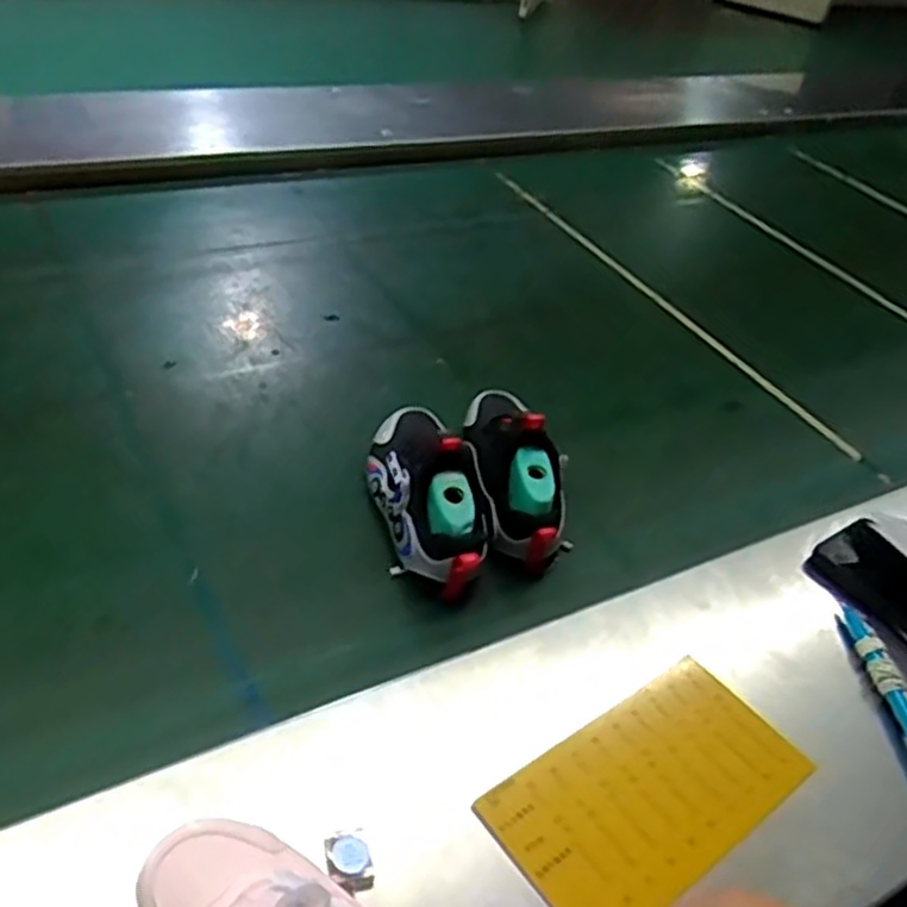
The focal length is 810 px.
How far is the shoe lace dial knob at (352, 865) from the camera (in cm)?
42.3
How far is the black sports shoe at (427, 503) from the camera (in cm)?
62.8
